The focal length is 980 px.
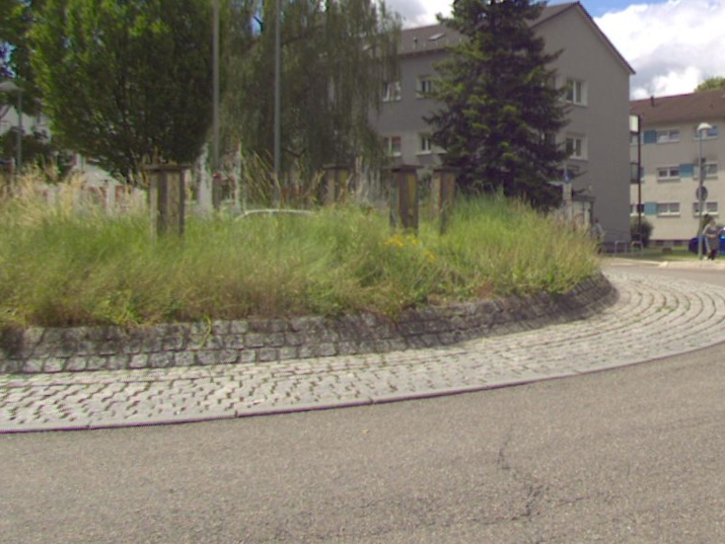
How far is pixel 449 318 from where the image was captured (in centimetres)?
1058

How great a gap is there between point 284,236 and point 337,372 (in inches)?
133

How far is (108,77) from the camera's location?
28862 millimetres

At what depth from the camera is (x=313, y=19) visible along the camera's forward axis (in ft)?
135

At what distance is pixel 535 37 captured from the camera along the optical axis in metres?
46.5

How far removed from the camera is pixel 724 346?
10294 mm

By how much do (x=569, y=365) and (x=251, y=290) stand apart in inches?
127

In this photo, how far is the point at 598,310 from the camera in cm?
1264

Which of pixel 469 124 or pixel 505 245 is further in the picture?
pixel 469 124

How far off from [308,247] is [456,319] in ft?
6.96

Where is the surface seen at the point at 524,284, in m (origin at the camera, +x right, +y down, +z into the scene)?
(1.94, 0.15, 11.66)

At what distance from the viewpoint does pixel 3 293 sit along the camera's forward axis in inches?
414

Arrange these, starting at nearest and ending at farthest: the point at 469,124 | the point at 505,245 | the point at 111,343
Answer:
the point at 111,343 → the point at 505,245 → the point at 469,124

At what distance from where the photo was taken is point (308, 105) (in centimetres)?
4111

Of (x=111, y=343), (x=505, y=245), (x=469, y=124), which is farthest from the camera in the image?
(x=469, y=124)

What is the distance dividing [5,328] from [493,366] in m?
4.57

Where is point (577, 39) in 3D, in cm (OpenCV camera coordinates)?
(1109, -1165, 4927)

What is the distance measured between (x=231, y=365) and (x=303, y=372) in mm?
649

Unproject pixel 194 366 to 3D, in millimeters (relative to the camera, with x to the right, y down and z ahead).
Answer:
(-1469, 826, 9430)

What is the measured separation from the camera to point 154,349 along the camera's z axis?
31.4 ft

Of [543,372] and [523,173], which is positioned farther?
[523,173]

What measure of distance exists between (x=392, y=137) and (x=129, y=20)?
21902mm

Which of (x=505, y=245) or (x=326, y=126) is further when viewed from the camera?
(x=326, y=126)
